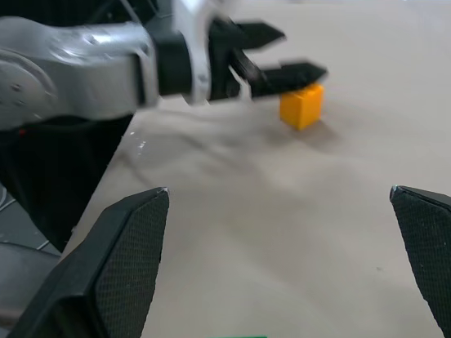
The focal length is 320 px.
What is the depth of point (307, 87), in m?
0.272
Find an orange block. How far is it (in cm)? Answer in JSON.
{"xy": [300, 106], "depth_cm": 29.9}
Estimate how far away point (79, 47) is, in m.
0.214
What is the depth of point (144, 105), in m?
0.242
